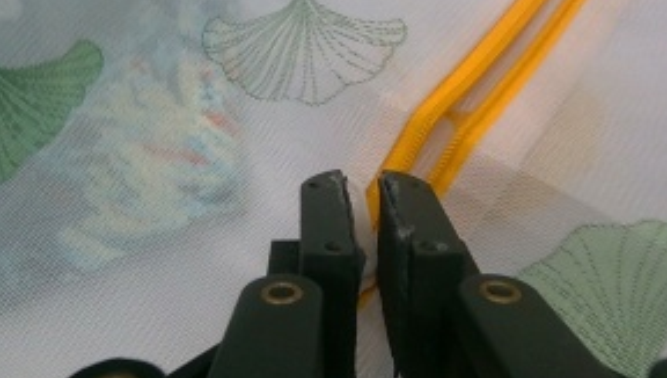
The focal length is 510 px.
The z-distance from the camera to the spot at column 600, row 103 is 120 mm.
From the viewpoint of this photo, the spot at column 216, row 263 is 115 mm away.
Along the camera's viewing axis, the spot at column 86, row 221 is 124 mm out.
The z-distance from the camera to the spot at column 112, row 307 is 114 mm.
The spot at column 137, row 98 has a depth from the camera of 135 mm.
The camera sees the spot at column 98, row 182 at a depth of 127 mm.
In camera coordinates, the spot at column 311, row 137 has a depth of 126 mm.
